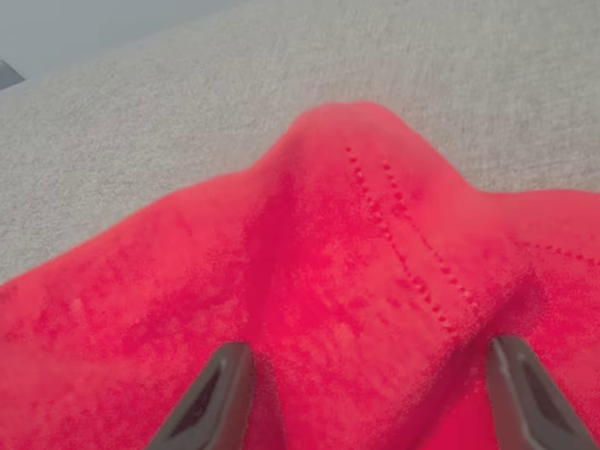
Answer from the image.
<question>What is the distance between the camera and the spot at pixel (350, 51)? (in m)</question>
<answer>0.188 m</answer>
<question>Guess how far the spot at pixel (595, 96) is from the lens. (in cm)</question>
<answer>12.9 cm</answer>
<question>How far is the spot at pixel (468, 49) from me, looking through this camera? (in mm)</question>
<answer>161 mm</answer>
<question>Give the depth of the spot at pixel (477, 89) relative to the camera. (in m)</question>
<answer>0.149 m</answer>
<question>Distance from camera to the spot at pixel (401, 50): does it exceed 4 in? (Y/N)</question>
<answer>Y</answer>
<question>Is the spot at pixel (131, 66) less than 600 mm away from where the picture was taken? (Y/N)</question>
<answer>Y</answer>
